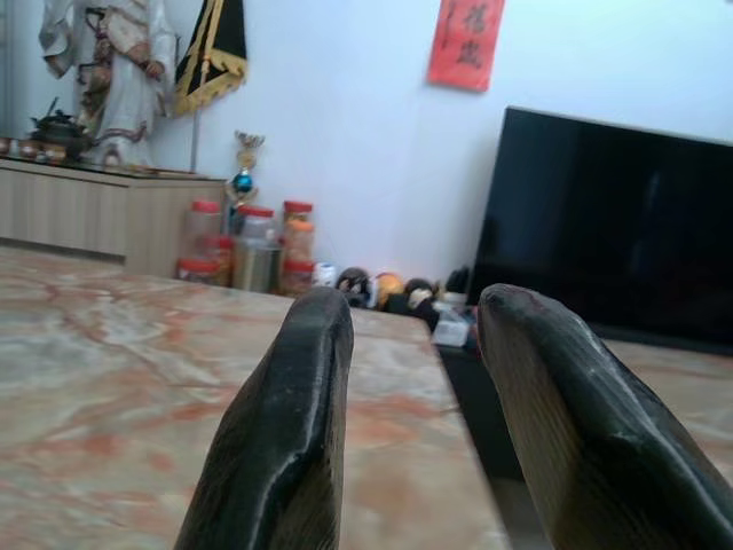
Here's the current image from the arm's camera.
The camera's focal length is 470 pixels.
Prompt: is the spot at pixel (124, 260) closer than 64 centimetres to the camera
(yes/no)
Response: no

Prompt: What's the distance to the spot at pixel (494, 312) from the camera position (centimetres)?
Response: ~9.3 centimetres

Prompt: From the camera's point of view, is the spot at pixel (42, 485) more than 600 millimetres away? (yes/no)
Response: no

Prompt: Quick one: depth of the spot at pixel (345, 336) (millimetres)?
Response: ~83 millimetres

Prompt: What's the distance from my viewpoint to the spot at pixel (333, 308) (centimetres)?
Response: ~8.4 centimetres

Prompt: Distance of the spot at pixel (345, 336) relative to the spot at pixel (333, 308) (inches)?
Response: ~0.2 inches

